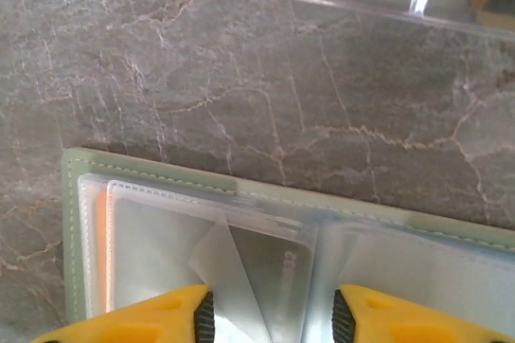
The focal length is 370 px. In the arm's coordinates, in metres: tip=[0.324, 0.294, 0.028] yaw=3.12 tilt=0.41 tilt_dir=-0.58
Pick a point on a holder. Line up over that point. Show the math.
Holder: at (155, 170)
Going straight down, the gripper lands at: (287, 279)
Error right in the image ~ -0.040 m
Error up in the image ~ 0.029 m
Image right, in the arm's axes = (cos(yaw), sin(yaw)) = (cos(3.12), sin(3.12)) = (-1.000, 0.022)
Image up, in the arm's axes = (-sin(yaw), cos(yaw)) = (-0.022, -1.000)
Move = error right * image right + error up * image up = -0.040 * (-1.000, 0.022) + 0.029 * (-0.022, -1.000) = (0.039, -0.030) m
New position = tip + move = (0.324, 0.294) + (0.039, -0.030) = (0.363, 0.264) m
Distance to move = sqrt(0.039**2 + (-0.030)**2) = 0.049 m
Lined up already (within 0.02 m)? 0.049 >= 0.02, so no
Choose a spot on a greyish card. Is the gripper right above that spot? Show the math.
Greyish card: at (283, 260)
Going straight down, the gripper lands at: (287, 279)
Error right in the image ~ -0.001 m
Error up in the image ~ 0.006 m
Image right, in the arm's axes = (cos(yaw), sin(yaw)) = (cos(3.12), sin(3.12)) = (-1.000, 0.022)
Image up, in the arm's axes = (-sin(yaw), cos(yaw)) = (-0.022, -1.000)
Move = error right * image right + error up * image up = -0.001 * (-1.000, 0.022) + 0.006 * (-0.022, -1.000) = (0.001, -0.006) m
New position = tip + move = (0.324, 0.294) + (0.001, -0.006) = (0.325, 0.288) m
Distance to move = sqrt(0.001**2 + (-0.006)**2) = 0.006 m
Lined up (within 0.02 m)? 0.006 < 0.02, so yes
